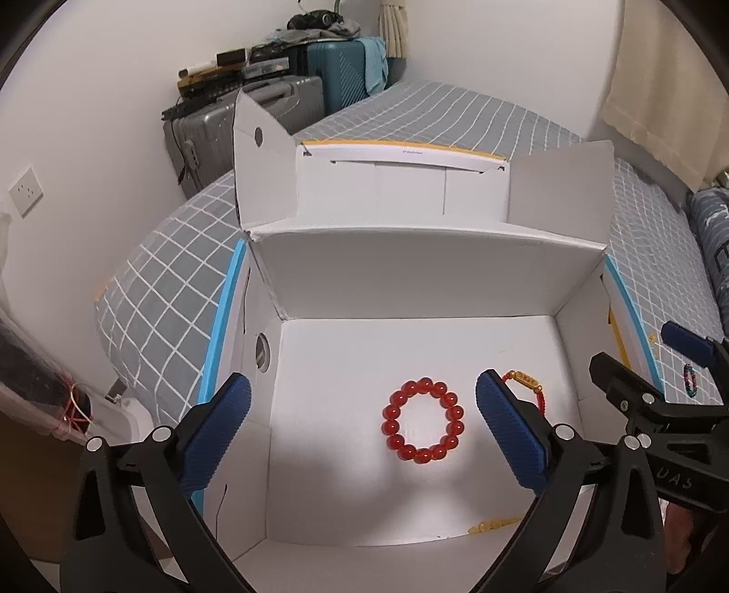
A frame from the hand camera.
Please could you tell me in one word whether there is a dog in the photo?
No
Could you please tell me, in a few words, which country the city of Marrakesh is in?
It is in Morocco.
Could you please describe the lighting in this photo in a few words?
Indoor, fairly dim, with soft shadows.
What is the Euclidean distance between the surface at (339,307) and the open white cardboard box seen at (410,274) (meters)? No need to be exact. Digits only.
0.08
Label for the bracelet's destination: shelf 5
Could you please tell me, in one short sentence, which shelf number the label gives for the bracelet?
The label gives shelf 5 for the bracelet.
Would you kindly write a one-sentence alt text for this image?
A gripper with blue pads reaches over an open white box holding beaded jewellery.
